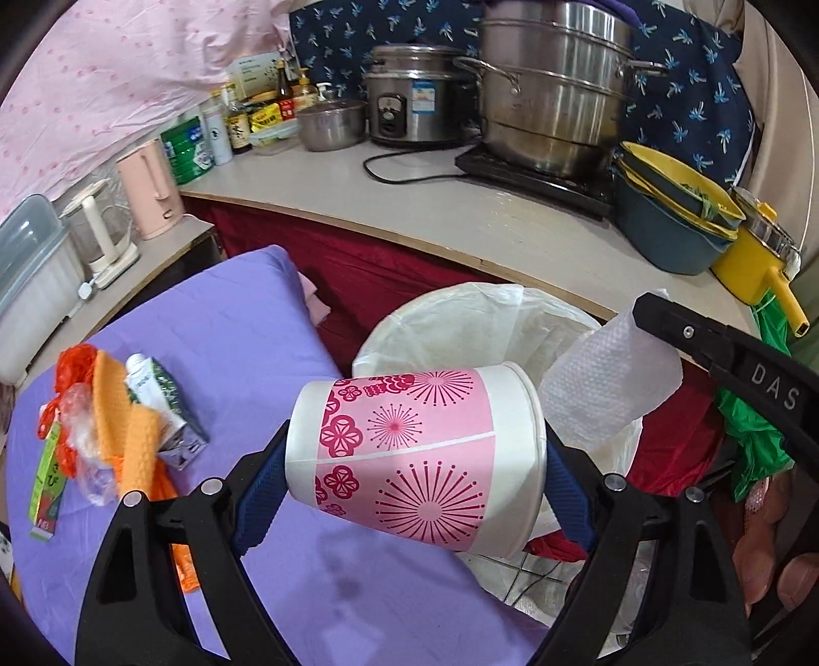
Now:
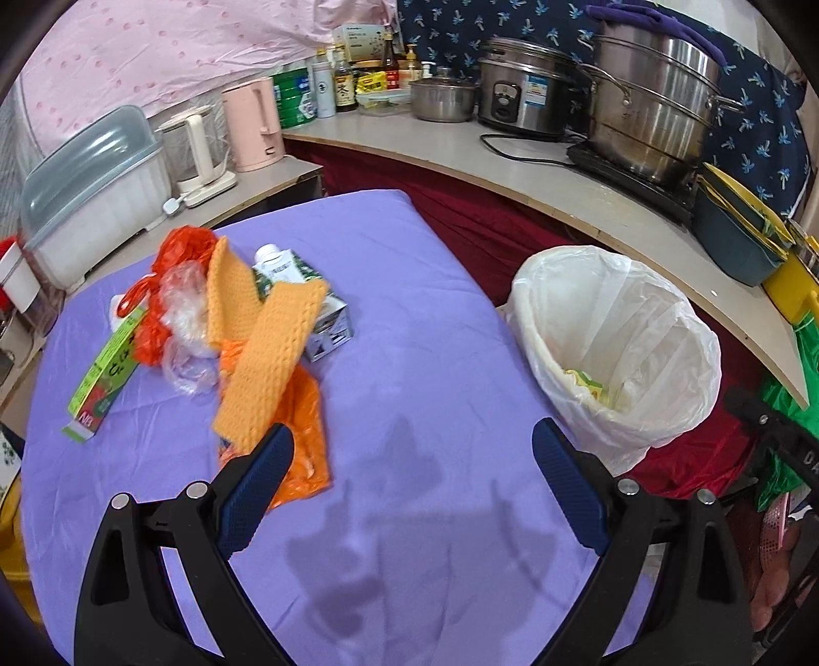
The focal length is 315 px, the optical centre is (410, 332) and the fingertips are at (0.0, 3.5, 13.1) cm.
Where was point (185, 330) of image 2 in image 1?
[84, 451]
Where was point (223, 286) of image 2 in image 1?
[106, 402]
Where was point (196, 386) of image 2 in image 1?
[103, 498]
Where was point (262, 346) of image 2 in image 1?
[128, 467]
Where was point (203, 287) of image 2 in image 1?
[91, 406]
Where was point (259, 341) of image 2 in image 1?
[127, 463]
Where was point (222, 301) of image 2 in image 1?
[107, 418]
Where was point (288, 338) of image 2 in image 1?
[141, 461]
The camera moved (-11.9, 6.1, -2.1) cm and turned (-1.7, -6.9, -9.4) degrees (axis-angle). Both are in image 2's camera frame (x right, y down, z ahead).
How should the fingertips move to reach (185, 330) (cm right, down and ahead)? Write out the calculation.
In image 1: (84, 451)
Lens distortion: too large to triangulate
Depth ≈ 22.6 cm
Right of the camera ≈ -19.9 cm
Down from the camera ≈ -0.2 cm
From the fingertips = (right, down, depth) − fingertips = (-19.9, -0.2, 22.6) − (0.0, 3.5, 13.1) = (-19.9, -3.7, 9.5) cm
Between the fingers? no
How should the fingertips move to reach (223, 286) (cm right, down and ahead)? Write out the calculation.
In image 1: (106, 402)
Lens distortion: too large to triangulate
Depth ≈ 27.5 cm
Right of the camera ≈ -18.9 cm
Down from the camera ≈ -4.7 cm
From the fingertips = (right, down, depth) − fingertips = (-18.9, -4.7, 27.5) − (0.0, 3.5, 13.1) = (-18.9, -8.2, 14.4) cm
Between the fingers? no
